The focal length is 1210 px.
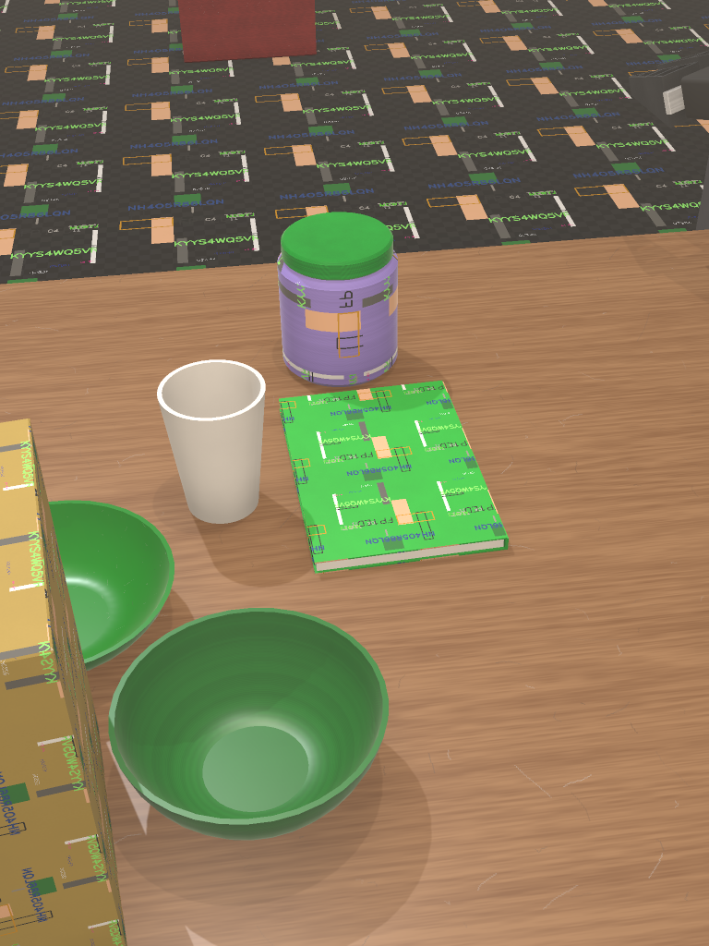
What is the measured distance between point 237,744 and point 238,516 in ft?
0.621

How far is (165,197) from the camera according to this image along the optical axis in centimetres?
264.1

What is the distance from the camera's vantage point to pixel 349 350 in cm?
89.2

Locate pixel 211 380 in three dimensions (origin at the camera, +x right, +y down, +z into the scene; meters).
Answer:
(-0.093, -0.060, 0.790)

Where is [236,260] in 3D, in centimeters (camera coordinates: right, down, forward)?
(-23.4, -42.1, 240.8)

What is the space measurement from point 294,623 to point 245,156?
2.305 meters

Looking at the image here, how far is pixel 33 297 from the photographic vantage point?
40.65 inches

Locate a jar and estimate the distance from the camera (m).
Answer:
(338,298), 0.865 m

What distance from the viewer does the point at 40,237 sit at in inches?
98.42

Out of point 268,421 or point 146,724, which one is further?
point 268,421

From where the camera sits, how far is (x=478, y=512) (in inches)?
30.92

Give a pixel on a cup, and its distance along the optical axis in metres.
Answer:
[216,443], 0.746 metres

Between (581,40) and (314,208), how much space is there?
1.252 metres

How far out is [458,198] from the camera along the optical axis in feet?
8.575

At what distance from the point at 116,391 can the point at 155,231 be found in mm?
1670

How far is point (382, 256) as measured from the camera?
0.866m

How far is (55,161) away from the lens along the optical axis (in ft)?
9.184

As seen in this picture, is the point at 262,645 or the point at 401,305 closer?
the point at 262,645

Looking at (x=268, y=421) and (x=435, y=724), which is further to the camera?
(x=268, y=421)
